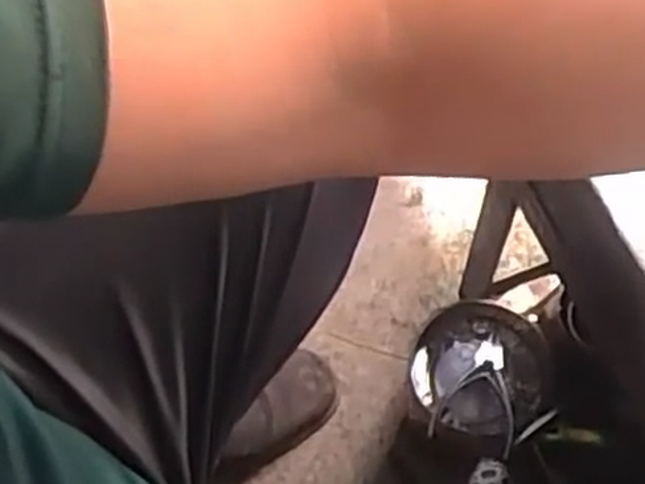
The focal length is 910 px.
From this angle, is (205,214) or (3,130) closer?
(3,130)

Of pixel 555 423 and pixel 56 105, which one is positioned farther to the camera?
pixel 555 423

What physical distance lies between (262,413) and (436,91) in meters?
0.641

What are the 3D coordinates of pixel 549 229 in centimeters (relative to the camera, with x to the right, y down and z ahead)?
(16.5, -0.9, 65.5)

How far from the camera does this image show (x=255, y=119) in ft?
0.922

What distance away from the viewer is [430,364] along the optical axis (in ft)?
2.738

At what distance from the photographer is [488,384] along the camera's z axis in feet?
2.641

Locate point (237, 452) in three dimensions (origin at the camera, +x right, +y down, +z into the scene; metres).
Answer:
(-0.078, 0.196, 0.877)

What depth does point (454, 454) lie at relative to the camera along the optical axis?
92.0 cm

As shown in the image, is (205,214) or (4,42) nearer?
(4,42)

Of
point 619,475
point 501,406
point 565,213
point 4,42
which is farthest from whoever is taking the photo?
point 619,475

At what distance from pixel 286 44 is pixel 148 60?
0.040 meters

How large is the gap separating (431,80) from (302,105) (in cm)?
4.1

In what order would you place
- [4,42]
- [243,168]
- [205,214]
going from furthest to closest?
[205,214], [243,168], [4,42]

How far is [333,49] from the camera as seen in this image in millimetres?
277

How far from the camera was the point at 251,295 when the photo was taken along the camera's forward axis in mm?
572

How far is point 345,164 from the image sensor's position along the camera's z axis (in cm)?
31.4

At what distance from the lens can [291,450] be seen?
93.8 cm

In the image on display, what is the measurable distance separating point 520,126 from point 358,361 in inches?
27.43

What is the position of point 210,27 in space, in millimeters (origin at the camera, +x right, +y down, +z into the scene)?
(-32, -62, 265)

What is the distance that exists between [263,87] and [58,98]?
5.8 cm

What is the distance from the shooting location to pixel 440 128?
0.973 feet

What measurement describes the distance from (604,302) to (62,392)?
369 mm
